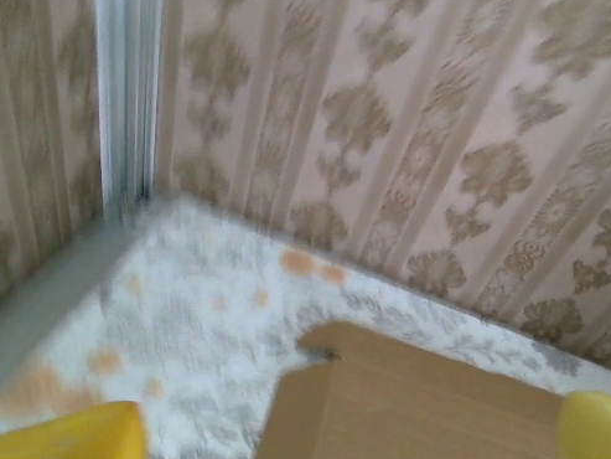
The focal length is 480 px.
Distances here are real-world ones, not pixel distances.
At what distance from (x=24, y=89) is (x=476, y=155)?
379mm

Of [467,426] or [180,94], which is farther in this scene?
[180,94]

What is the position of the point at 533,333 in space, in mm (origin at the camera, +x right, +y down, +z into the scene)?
(263, 119, 535)

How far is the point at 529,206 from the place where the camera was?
45.2 centimetres

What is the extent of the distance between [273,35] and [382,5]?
0.329ft

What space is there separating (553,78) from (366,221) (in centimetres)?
22.5

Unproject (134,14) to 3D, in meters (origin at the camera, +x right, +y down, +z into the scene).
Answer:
(-0.150, -0.189, 0.440)

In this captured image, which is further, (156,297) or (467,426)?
(156,297)

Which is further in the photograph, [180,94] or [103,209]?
[103,209]

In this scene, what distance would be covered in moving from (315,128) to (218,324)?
20.7 centimetres

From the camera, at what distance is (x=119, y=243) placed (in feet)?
1.636

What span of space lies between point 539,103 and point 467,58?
7.2 centimetres

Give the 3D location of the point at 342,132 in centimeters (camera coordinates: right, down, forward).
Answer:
(3.6, -9.4, 46.8)

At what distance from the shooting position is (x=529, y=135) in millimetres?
415

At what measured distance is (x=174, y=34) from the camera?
46.2 cm

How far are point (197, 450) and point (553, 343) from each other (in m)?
0.409

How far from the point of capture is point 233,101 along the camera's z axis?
19.07 inches

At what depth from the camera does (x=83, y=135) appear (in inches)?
18.78

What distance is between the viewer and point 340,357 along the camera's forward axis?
1.375 feet

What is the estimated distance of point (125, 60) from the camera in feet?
1.518

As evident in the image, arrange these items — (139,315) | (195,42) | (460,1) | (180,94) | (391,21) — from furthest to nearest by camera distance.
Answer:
(180,94) → (195,42) → (139,315) → (391,21) → (460,1)

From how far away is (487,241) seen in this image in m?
0.488

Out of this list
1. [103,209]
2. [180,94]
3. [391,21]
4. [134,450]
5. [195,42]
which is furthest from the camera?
[103,209]
